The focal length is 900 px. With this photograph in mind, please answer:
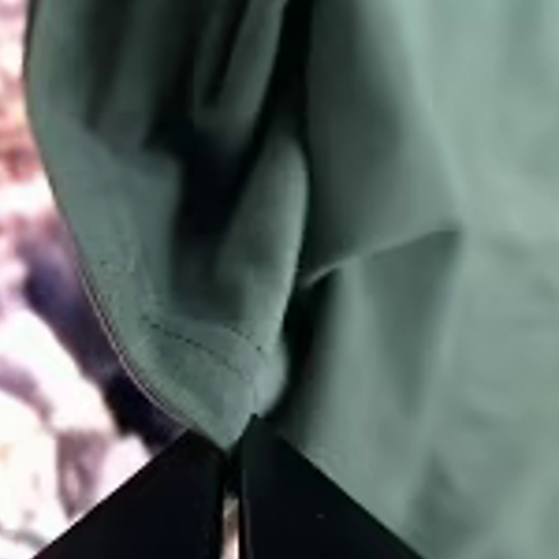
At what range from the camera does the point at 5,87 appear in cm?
22.5

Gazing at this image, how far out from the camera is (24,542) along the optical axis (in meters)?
0.24

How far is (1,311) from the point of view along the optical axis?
23.1cm

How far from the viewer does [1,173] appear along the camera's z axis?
0.23m

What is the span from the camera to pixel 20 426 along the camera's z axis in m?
0.24

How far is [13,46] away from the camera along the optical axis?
22.4cm
